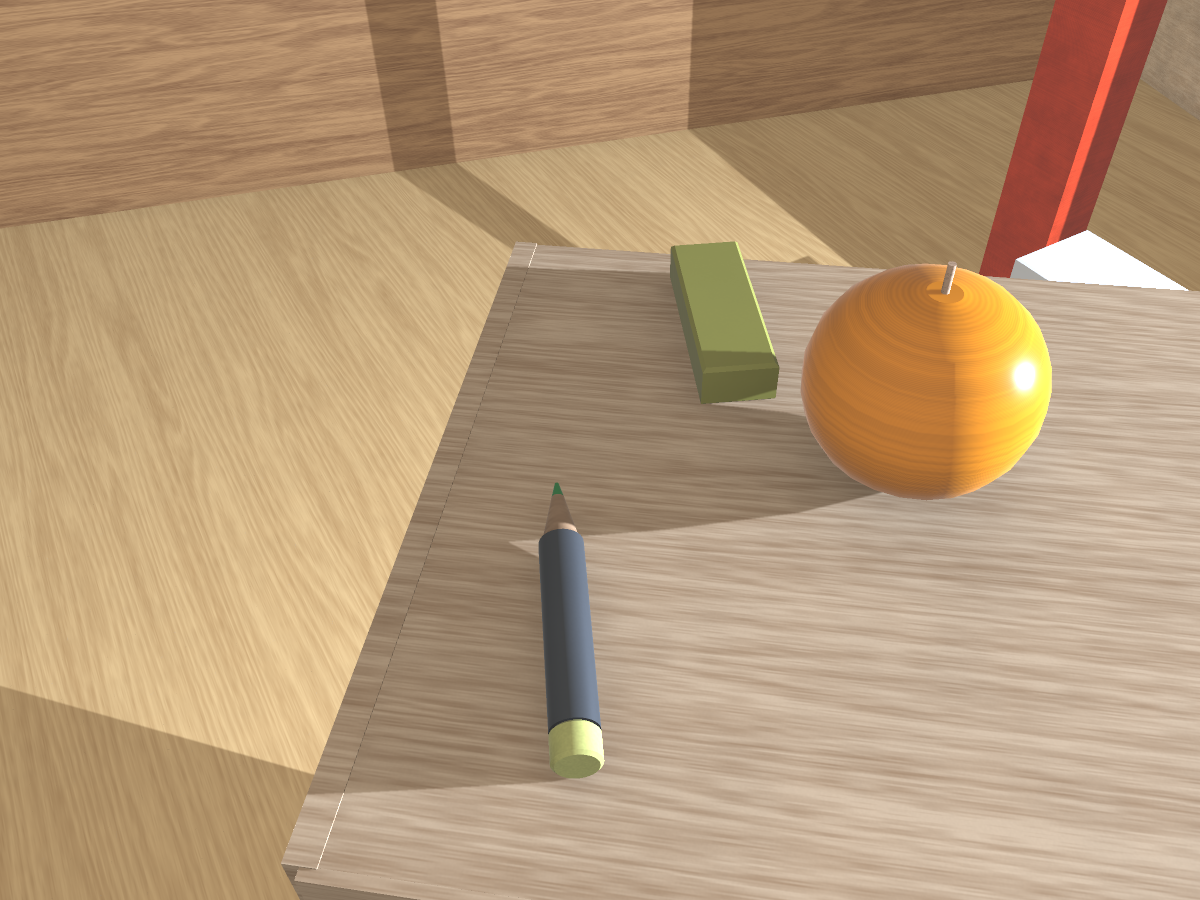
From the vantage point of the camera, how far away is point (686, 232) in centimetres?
310.3

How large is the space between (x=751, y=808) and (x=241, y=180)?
3357mm

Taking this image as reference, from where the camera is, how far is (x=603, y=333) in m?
0.42

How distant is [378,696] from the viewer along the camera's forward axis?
301 millimetres

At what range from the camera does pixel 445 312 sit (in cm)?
284.6

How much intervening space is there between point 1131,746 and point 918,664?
58 mm

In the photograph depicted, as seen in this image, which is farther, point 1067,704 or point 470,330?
point 470,330

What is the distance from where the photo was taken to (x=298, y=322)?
9.275ft

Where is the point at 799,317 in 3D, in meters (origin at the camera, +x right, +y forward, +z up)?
(0.081, 0.423, 0.054)

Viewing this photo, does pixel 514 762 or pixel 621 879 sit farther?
pixel 514 762

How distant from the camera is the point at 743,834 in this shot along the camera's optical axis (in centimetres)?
26.9

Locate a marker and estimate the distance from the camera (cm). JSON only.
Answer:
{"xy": [568, 647], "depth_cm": 29.4}

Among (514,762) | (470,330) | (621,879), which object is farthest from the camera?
(470,330)

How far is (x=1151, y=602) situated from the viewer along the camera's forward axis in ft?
1.05

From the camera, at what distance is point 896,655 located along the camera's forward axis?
12.09 inches

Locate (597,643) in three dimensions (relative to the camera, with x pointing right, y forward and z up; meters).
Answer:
(-0.001, 0.312, -0.058)

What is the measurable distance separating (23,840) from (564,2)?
2586mm

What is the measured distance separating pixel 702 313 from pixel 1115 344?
0.531 feet
